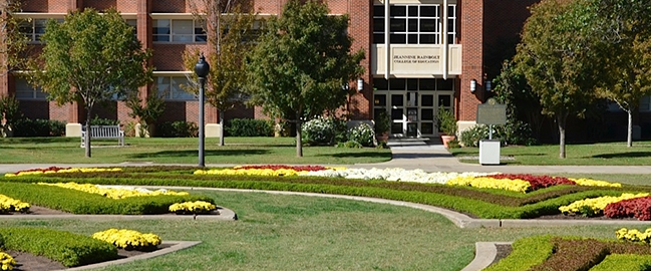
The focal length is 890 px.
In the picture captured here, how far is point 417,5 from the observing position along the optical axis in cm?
4142

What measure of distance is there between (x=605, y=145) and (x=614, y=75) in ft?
31.8

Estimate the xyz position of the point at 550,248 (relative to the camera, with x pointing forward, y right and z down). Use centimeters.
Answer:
(957, 243, 122)

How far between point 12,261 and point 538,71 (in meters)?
24.8

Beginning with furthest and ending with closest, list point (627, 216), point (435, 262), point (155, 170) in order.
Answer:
point (155, 170)
point (627, 216)
point (435, 262)

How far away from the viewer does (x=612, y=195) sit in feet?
49.8

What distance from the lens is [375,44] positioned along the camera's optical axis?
4102cm

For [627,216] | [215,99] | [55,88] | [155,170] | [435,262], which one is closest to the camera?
[435,262]

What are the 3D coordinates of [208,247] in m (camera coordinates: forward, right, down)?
(11.05, -1.43, 1.37)

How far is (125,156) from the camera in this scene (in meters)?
31.9

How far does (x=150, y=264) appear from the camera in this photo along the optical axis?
32.2ft

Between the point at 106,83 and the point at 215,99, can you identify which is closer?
the point at 106,83

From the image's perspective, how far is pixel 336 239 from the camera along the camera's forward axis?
11.9 metres

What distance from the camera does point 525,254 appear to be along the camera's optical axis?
9425 millimetres

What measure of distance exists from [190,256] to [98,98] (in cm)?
2327

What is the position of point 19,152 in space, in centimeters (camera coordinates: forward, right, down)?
(3432, -1156, 61)

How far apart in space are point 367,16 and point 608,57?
13042mm

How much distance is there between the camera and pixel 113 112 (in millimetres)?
46365

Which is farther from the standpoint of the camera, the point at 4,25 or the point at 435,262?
the point at 4,25

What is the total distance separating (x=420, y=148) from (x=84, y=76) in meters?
14.3

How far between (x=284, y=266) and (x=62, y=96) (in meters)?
24.1

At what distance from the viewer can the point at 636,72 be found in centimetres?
3479

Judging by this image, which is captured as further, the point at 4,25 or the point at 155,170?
the point at 4,25
